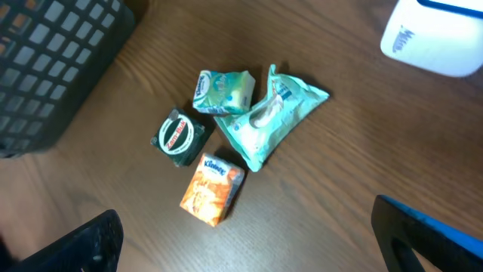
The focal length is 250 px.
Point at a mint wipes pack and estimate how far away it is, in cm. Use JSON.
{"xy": [223, 91], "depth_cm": 30.7}
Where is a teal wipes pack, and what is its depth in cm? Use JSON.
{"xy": [255, 131], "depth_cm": 27.8}
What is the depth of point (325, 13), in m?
0.318
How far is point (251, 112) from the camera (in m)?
0.281
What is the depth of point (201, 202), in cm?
28.9
